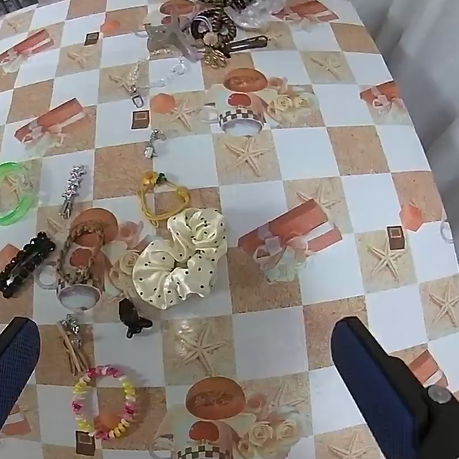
<question>Picture this frame reflected across its vertical center line. On which side of the scrunchie, left or right, does the black hair clip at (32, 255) land?
A. left
B. right</question>
<answer>B.</answer>
<question>Which sideways nudge to the scrunchie is the risky one with the black hair clip nearby, right or left from the camera's view?
A. right
B. left</question>
<answer>B.</answer>
